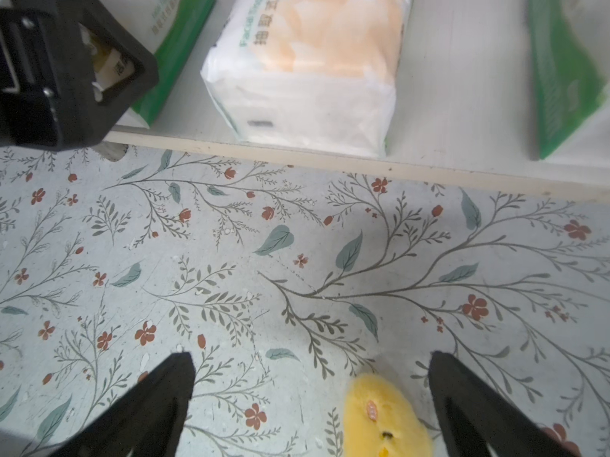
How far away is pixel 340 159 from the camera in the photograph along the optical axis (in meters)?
0.154

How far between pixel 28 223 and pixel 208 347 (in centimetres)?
23.5

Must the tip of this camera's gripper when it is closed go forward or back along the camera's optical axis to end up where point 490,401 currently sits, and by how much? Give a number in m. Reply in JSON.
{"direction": "back", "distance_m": 0.021}

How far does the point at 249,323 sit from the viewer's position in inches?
7.73

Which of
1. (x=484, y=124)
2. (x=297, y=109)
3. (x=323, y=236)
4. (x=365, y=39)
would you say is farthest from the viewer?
(x=323, y=236)

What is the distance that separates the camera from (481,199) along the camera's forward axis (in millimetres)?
196

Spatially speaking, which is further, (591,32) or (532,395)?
(532,395)

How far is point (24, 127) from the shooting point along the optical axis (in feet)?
0.362

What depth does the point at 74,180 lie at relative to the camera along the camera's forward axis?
0.273 m

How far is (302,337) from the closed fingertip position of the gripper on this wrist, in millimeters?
95

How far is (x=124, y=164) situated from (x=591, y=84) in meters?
0.346

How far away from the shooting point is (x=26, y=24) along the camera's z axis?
9.8 centimetres

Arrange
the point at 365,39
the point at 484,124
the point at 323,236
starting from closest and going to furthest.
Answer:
the point at 365,39
the point at 484,124
the point at 323,236

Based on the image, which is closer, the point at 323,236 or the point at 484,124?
the point at 484,124

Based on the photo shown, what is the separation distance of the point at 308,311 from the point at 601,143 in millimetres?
178

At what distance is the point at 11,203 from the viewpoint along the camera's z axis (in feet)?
0.909

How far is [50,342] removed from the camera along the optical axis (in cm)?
21.9

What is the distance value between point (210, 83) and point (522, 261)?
0.224 metres

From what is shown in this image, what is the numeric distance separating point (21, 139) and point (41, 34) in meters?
0.042

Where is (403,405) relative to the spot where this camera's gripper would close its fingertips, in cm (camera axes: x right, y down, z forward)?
(5.3, 4.5, 5.0)

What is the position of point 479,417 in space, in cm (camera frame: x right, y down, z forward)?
(5.3, 5.3, 7.7)

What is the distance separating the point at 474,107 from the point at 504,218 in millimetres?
88

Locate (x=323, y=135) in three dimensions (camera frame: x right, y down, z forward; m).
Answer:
(0.010, -0.046, 0.135)

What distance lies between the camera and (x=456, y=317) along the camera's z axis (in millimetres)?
174

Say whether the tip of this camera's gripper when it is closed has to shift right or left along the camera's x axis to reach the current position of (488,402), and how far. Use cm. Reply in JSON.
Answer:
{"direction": "right", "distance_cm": 5.1}

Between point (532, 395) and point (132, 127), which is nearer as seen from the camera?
point (532, 395)

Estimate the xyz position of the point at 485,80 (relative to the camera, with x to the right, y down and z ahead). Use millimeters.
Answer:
(110, -84, 152)
